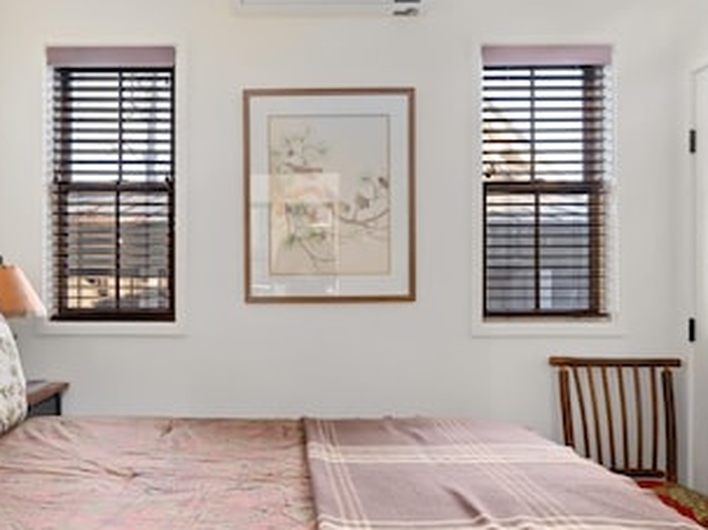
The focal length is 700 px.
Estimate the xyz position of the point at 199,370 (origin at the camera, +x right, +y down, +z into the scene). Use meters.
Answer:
(-0.70, 0.48, 3.06)

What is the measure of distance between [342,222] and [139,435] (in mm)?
1435

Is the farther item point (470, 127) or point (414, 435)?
point (470, 127)

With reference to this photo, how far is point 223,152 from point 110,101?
0.59 metres

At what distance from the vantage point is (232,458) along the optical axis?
1.80m

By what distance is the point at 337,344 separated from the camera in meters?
3.12

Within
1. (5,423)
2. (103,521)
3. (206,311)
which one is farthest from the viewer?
(206,311)

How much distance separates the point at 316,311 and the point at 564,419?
3.82 feet

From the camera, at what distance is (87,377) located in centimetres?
301

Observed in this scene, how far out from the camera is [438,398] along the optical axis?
3.14 m

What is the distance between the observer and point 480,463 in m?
1.78

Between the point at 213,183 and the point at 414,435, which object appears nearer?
the point at 414,435

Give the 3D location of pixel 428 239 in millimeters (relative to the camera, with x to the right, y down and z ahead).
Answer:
(320, -109, 3151)

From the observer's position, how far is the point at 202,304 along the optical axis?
307 centimetres

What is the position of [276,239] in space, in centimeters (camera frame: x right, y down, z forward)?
(-35, -11, 309)

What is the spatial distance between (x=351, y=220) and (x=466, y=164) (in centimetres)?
56

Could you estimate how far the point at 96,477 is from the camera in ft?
5.12

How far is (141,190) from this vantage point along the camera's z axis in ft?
10.2

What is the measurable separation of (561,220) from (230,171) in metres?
1.52

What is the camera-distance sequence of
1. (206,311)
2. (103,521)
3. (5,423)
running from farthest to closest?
(206,311) → (5,423) → (103,521)

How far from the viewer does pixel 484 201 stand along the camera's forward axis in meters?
3.24

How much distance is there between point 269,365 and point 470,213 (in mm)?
1121
